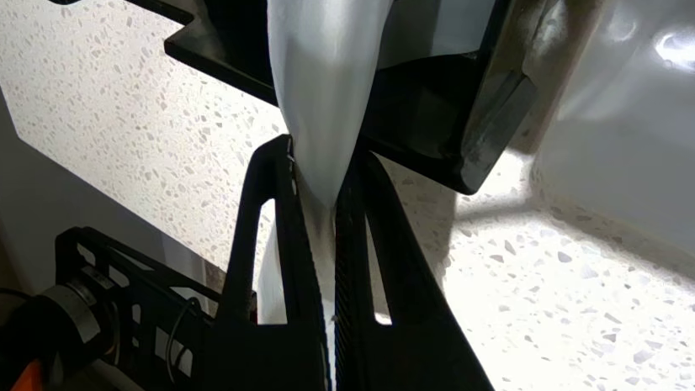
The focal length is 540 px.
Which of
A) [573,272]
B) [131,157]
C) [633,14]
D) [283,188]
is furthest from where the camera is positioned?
[131,157]

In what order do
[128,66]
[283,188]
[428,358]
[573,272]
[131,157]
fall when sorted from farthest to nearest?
[131,157] → [128,66] → [573,272] → [283,188] → [428,358]

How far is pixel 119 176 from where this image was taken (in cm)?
30.8

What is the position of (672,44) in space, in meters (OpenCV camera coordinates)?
(0.074, -0.035, 0.135)

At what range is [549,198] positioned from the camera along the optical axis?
6.80 inches

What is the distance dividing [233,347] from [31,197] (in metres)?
1.388

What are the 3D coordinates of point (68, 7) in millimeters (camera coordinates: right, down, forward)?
(-133, -90, 241)

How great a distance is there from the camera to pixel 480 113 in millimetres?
121

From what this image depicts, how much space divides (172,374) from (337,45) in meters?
0.514

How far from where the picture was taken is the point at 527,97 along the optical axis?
0.488ft

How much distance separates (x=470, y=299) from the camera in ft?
0.703

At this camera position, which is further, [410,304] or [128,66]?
[128,66]

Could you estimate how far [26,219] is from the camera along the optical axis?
1337 mm

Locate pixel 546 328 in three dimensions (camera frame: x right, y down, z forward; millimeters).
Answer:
(68, 46, 202)

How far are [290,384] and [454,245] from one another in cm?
13.7

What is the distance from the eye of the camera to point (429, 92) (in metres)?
0.139

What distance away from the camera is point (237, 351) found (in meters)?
0.078

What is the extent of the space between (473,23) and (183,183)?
0.184 m

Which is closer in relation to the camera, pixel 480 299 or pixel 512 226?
pixel 512 226

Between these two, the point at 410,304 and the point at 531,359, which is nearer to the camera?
the point at 410,304

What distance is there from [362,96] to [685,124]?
8.6 cm

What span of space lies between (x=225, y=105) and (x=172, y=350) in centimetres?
36.7

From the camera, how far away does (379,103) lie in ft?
0.421
